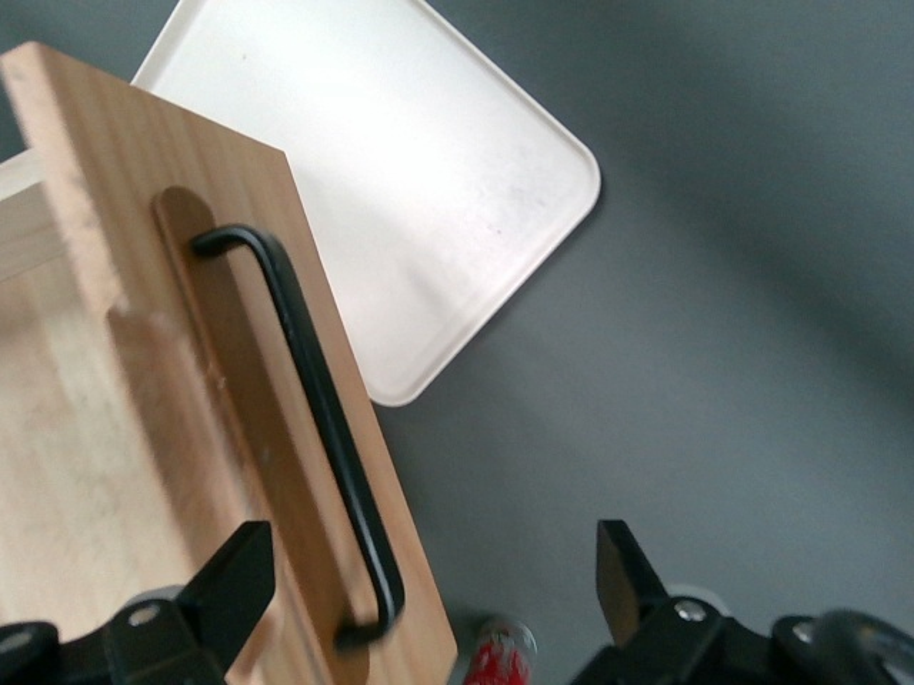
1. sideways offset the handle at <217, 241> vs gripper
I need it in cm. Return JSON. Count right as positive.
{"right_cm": -8.0}
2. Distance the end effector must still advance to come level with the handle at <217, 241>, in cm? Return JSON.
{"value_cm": 5.5}
